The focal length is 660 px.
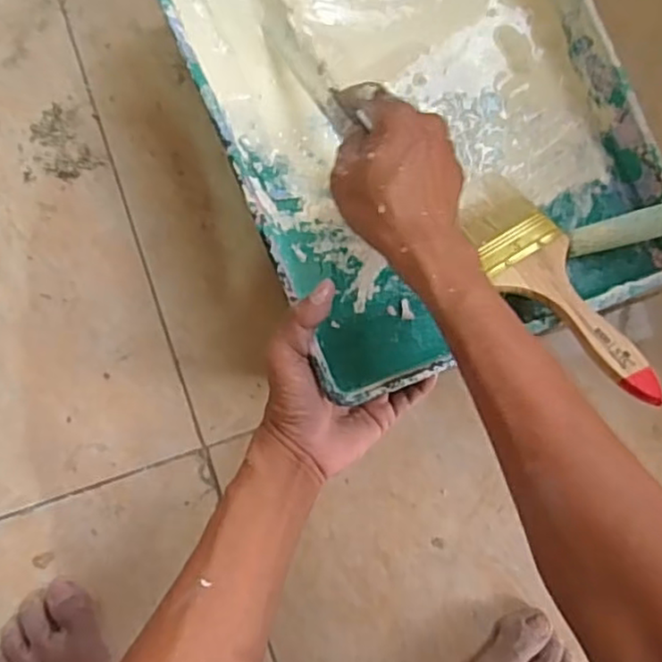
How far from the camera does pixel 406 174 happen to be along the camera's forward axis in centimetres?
35.9

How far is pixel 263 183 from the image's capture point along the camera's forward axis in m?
0.460

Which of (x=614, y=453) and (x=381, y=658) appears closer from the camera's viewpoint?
(x=614, y=453)

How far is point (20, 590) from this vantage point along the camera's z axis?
484mm

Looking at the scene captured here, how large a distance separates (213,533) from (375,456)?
0.174m

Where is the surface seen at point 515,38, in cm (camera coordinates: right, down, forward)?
(13.9, -22.0, 48.9)

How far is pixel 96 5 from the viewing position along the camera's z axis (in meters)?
0.515

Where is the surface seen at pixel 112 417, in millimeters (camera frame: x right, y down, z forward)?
(-166, 65, 498)

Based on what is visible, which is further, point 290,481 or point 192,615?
point 290,481

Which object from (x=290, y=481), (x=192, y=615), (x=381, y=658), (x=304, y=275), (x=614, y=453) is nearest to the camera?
(x=614, y=453)

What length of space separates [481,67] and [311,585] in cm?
40.9

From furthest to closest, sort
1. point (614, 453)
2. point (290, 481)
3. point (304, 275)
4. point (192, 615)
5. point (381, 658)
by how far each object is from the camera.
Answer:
point (381, 658)
point (304, 275)
point (290, 481)
point (192, 615)
point (614, 453)

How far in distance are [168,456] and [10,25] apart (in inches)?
14.11

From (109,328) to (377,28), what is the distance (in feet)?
1.001

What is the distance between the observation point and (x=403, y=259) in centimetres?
35.1

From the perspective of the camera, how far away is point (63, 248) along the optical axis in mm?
504

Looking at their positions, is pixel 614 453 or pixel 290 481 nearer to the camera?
pixel 614 453

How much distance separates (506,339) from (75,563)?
36.2 centimetres

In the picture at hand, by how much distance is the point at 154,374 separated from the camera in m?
0.502

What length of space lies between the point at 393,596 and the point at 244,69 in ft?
1.336

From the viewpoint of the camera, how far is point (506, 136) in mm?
477

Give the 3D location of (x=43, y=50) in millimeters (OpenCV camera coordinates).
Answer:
(-226, -221, 511)

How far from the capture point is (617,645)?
0.277 m
